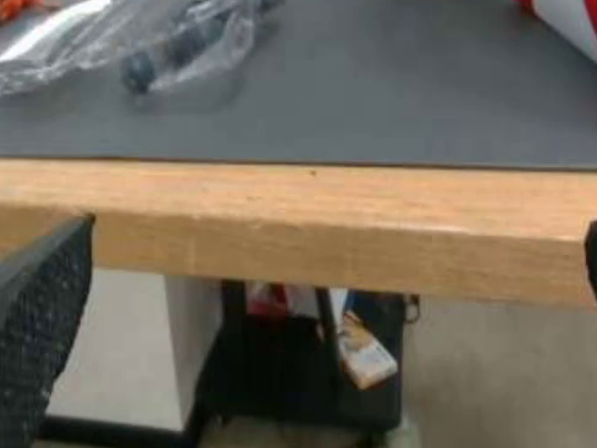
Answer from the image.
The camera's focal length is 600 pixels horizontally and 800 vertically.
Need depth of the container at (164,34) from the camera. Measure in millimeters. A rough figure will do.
355
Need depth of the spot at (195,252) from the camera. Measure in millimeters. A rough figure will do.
238
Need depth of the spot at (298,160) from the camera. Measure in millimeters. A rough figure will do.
265
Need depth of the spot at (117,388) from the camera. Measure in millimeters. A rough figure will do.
1191
